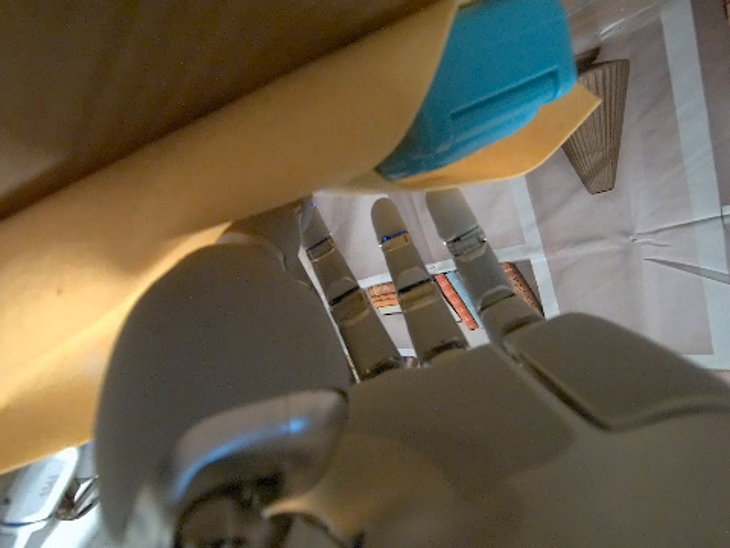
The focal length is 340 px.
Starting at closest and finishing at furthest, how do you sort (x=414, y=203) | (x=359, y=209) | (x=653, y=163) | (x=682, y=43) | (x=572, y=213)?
(x=682, y=43)
(x=653, y=163)
(x=572, y=213)
(x=414, y=203)
(x=359, y=209)

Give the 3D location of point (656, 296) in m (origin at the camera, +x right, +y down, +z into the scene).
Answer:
(0.326, 0.024, 0.437)

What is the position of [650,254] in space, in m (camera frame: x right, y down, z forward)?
(0.309, -0.019, 0.424)

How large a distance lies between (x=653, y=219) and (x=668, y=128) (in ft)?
0.277

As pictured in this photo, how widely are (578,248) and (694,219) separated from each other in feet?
0.319

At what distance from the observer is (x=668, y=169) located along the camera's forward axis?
38.8 centimetres

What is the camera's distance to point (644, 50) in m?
0.366

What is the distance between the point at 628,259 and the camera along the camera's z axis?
0.436m

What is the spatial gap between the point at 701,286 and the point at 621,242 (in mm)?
80

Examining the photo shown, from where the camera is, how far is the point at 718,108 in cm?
35.7

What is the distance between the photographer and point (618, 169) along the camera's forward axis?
0.408m

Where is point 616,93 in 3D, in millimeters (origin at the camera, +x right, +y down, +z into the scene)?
(249, -166, 385)

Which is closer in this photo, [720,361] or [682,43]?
[682,43]

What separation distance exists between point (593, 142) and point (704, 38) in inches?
3.86

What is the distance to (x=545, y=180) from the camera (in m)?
0.446

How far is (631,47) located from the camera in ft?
1.214

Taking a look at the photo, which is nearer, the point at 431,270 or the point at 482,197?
the point at 482,197

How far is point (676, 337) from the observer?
44.3 cm

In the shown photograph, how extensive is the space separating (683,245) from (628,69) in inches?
6.94

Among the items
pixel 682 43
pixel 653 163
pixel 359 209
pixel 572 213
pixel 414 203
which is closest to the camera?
pixel 682 43

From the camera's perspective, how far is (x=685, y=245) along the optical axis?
0.406 metres

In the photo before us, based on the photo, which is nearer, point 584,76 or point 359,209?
point 584,76

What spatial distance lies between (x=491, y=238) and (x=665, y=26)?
0.792 ft
